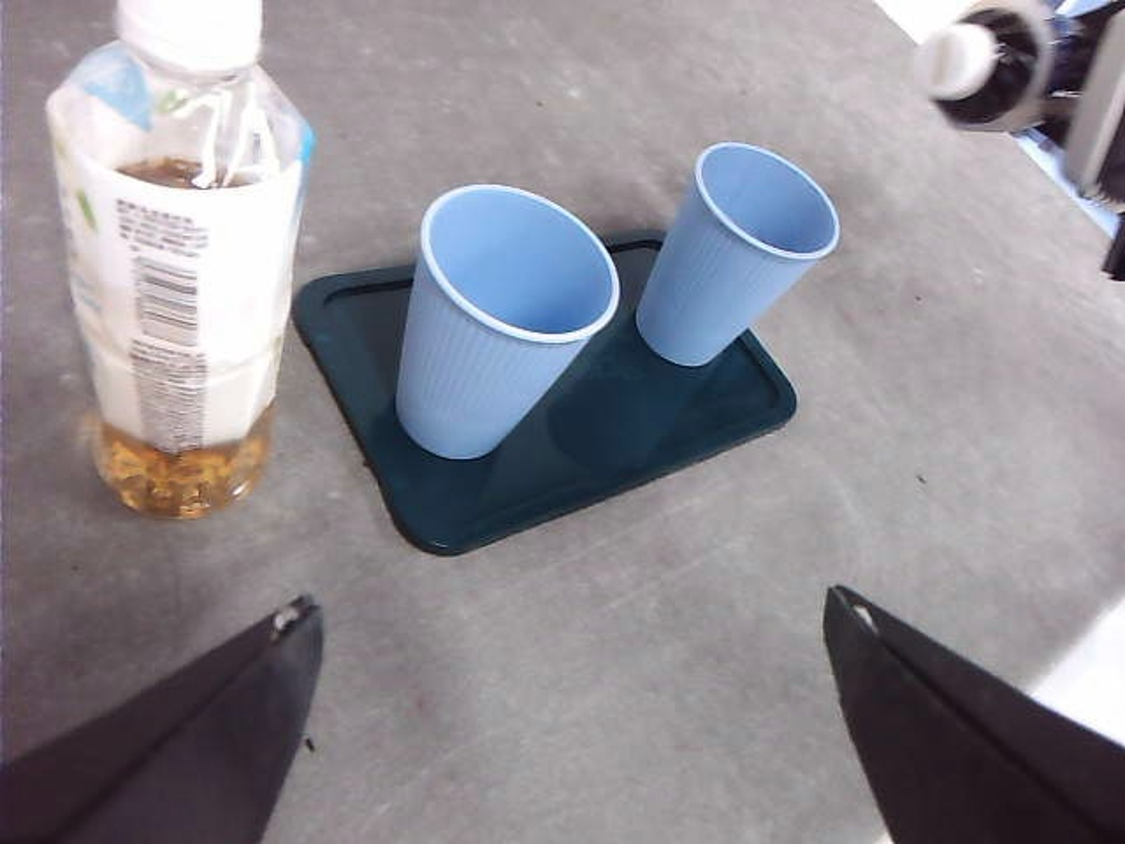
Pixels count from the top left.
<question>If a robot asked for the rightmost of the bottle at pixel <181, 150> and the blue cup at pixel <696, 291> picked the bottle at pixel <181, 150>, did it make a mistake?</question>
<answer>yes</answer>
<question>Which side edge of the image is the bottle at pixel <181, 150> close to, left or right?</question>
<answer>left</answer>
